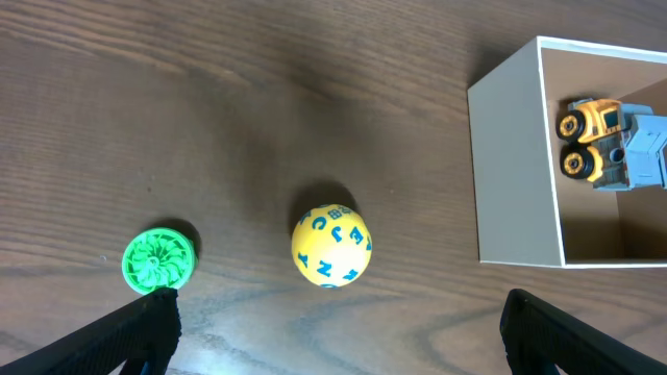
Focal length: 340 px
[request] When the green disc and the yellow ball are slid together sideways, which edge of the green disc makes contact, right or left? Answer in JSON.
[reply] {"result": "right"}
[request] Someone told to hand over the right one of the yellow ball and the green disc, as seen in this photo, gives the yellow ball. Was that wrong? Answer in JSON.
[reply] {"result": "no"}
